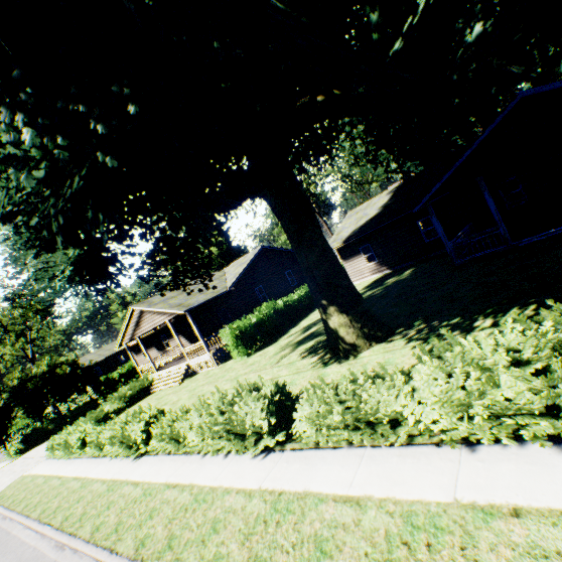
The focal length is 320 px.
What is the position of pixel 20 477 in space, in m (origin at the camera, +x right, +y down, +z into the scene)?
(-15.46, 11.73, 19.14)

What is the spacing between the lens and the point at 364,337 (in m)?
11.5

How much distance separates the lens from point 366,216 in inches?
1037

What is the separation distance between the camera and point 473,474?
4551mm

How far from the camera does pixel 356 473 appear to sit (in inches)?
226

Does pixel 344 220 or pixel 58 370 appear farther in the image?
pixel 58 370

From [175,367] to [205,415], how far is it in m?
16.4

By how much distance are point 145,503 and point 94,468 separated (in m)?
7.07

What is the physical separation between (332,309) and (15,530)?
1415 cm

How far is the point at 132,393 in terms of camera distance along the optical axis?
24.6 metres

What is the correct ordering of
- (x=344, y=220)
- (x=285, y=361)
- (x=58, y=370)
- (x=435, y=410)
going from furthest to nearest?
1. (x=58, y=370)
2. (x=344, y=220)
3. (x=285, y=361)
4. (x=435, y=410)

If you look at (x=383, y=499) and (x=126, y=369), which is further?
(x=126, y=369)

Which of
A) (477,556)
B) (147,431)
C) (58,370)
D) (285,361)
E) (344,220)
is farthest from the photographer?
(58,370)

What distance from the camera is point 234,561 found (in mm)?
5200

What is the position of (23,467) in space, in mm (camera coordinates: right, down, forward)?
(-17528, 12766, 21964)

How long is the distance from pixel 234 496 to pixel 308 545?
2655 mm

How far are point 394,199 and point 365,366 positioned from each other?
58.3ft

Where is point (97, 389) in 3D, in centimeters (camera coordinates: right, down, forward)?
(-1987, 1177, 3494)

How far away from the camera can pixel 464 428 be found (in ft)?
16.6

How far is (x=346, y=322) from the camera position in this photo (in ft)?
38.0

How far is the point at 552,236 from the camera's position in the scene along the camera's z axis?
13.5 m

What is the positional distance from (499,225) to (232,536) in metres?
15.9

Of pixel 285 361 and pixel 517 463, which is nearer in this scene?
pixel 517 463
